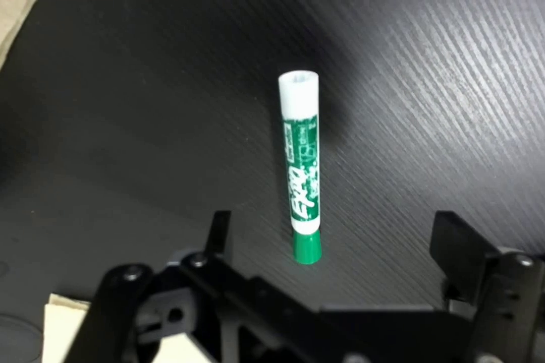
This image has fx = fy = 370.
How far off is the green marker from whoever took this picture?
around 0.187 meters
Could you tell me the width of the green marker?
around 0.017 meters
